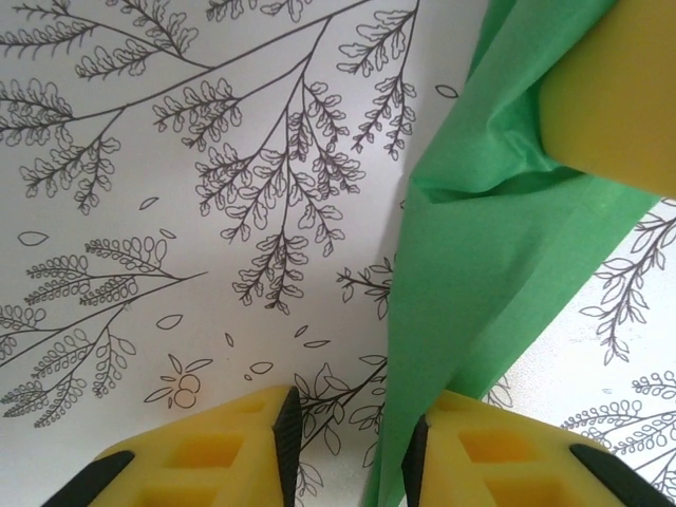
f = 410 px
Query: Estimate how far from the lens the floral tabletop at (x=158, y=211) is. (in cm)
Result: Approx. 9.2 centimetres
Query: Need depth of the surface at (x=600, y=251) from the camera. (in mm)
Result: Approx. 86 millimetres
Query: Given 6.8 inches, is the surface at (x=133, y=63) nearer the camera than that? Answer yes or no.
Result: Yes
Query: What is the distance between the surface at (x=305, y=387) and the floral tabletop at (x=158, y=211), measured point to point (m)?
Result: Approx. 0.052 metres
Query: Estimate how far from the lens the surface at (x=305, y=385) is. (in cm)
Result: Approx. 9.5 centimetres
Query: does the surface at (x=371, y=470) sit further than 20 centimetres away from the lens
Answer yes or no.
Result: No
